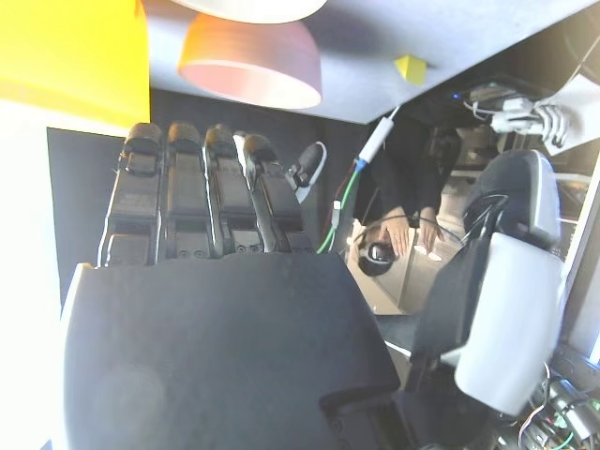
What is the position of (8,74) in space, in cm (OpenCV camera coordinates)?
(-14.8, -8.5, 14.0)

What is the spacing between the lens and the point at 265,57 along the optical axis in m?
0.254

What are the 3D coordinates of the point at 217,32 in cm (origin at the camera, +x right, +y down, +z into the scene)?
(-7.4, -18.3, 25.2)

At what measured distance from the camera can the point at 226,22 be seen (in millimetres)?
252

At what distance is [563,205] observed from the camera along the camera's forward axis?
2.017m

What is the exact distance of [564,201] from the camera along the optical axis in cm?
195.3

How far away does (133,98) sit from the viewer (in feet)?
0.806

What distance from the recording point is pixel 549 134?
0.964 meters

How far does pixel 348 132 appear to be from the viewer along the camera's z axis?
888 mm

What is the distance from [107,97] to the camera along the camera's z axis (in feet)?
0.700

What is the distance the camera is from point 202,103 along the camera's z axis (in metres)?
0.691
